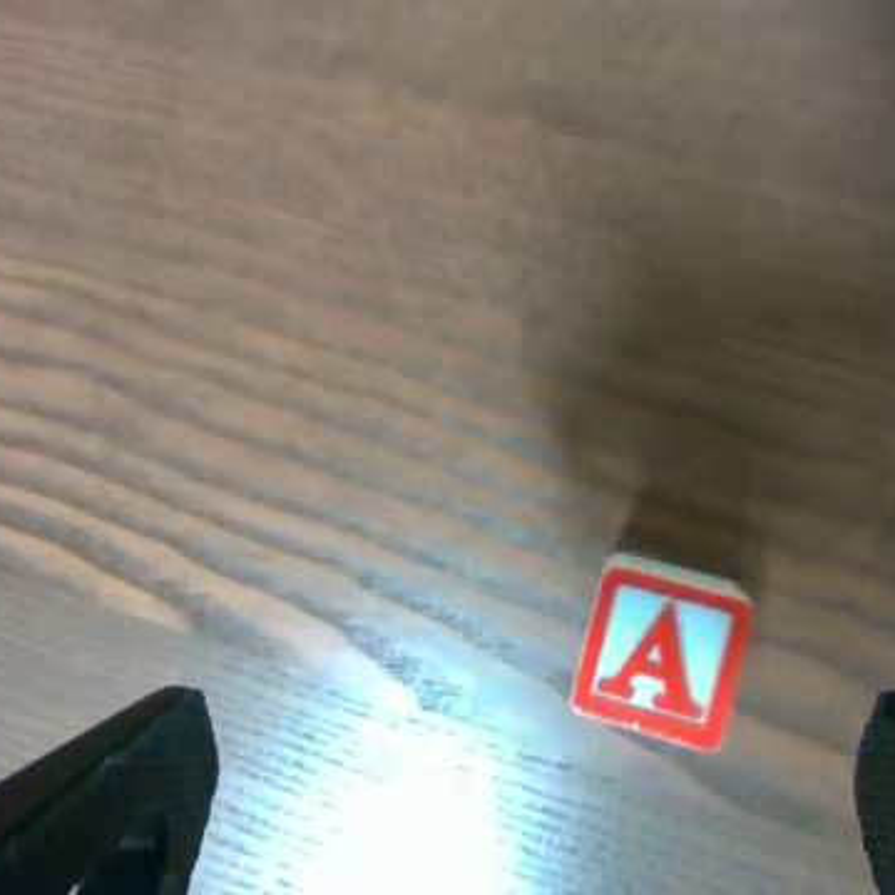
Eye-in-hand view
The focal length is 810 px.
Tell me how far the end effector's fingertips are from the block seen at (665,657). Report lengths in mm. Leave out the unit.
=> 64
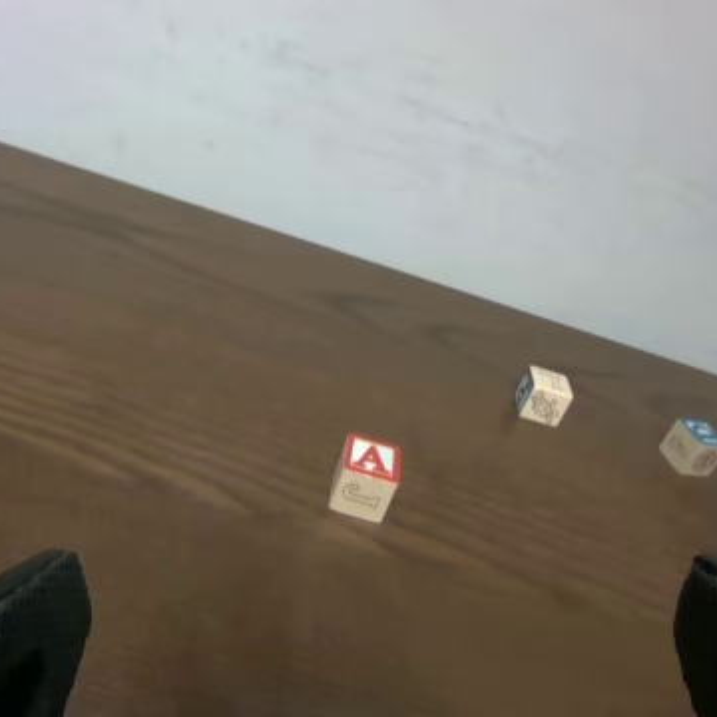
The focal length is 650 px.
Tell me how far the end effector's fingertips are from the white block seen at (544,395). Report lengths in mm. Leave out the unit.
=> 381
